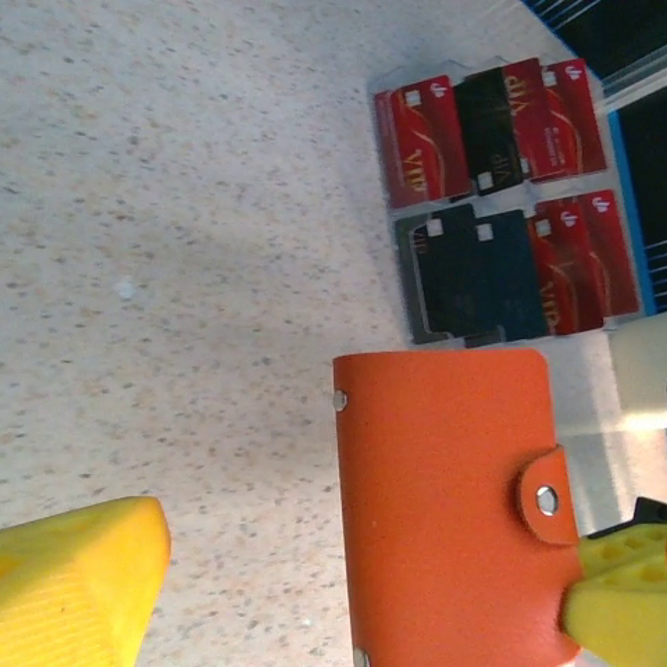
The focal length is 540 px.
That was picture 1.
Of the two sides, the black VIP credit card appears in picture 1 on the right.
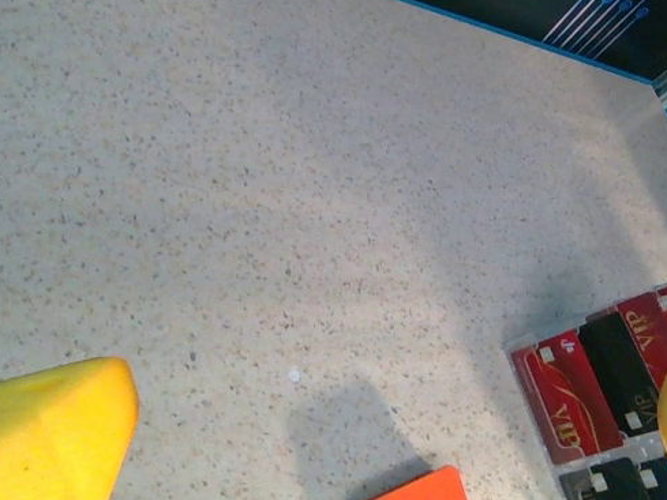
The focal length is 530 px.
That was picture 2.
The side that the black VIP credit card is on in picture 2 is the right.
